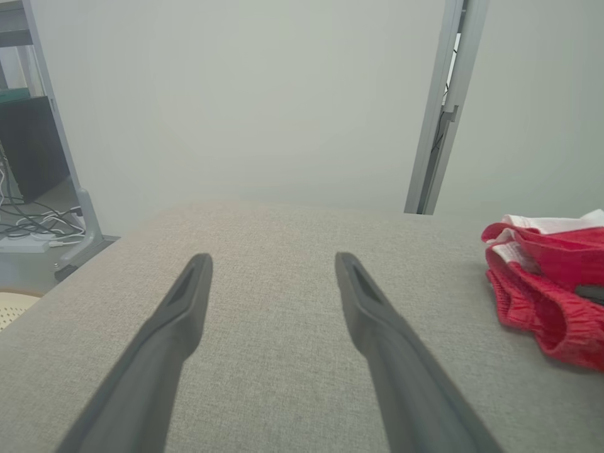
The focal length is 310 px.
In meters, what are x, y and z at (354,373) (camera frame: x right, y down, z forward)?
(0.039, 0.108, 0.225)

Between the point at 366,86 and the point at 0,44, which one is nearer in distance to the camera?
the point at 366,86

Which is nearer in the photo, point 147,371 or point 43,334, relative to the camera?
point 147,371

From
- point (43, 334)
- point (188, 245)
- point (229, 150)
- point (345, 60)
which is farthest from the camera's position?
point (229, 150)

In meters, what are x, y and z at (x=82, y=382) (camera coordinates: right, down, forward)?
(-0.167, 0.119, 0.215)

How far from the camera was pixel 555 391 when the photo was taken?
0.216 metres

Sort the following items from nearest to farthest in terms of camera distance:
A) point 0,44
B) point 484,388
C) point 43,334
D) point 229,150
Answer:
point 484,388
point 43,334
point 229,150
point 0,44

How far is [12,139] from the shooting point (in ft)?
4.600

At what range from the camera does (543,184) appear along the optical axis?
28.43 inches

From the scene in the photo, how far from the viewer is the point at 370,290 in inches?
3.53

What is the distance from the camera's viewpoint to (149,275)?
327mm

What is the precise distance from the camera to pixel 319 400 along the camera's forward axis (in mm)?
207

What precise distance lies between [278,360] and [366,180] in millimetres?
613

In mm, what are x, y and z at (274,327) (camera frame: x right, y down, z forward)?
(-24, 87, 262)

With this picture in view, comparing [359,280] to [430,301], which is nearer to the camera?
[359,280]

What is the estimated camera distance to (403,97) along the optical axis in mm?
700

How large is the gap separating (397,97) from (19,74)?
220.0cm

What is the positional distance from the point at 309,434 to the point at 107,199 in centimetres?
99.7

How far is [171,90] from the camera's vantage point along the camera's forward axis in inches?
29.75

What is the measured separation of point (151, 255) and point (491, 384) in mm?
362

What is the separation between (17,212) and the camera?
1.375 meters

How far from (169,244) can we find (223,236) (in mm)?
70

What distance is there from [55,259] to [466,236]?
1.293 metres
